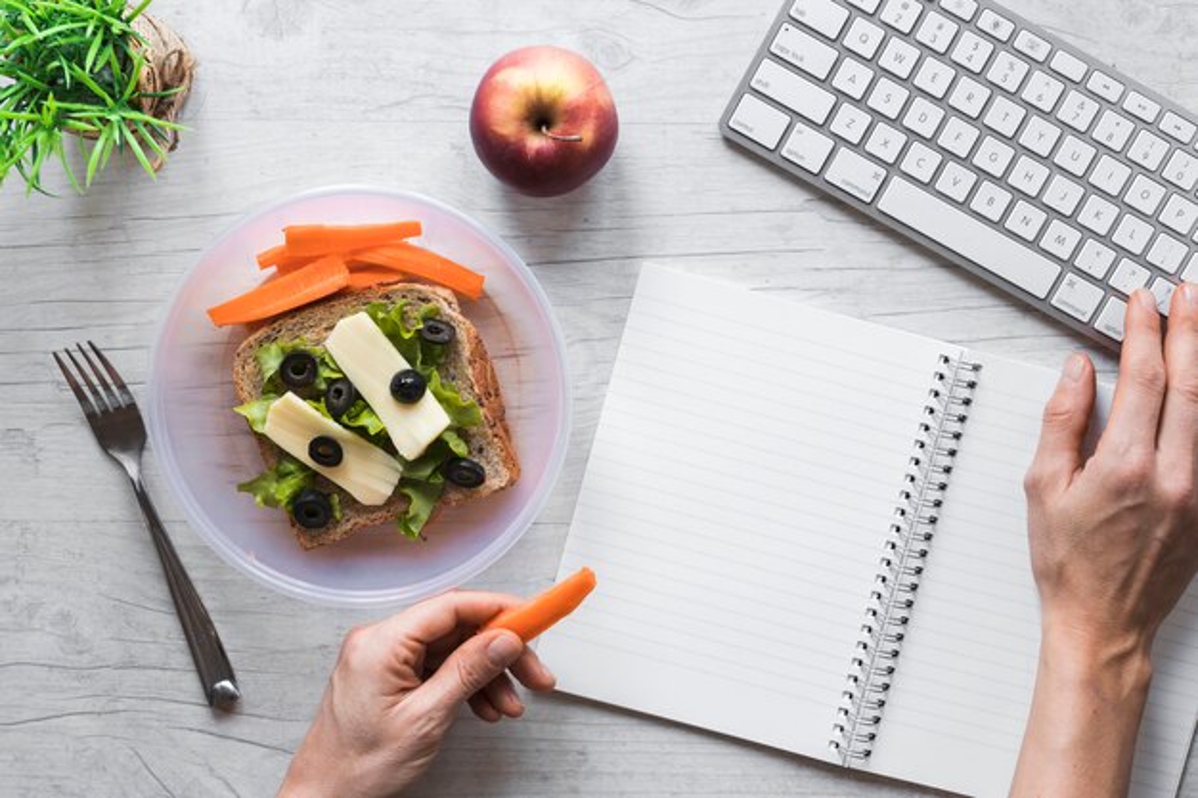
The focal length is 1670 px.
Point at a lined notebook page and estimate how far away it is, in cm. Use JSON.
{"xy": [737, 508], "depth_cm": 79.6}
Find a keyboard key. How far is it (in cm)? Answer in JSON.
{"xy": [969, 238], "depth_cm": 77.7}
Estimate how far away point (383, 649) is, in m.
0.748
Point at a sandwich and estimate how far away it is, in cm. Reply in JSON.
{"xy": [372, 414], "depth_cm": 75.9}
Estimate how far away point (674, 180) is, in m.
0.791
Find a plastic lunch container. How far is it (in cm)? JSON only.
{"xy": [232, 448], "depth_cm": 80.0}
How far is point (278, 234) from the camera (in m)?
0.785
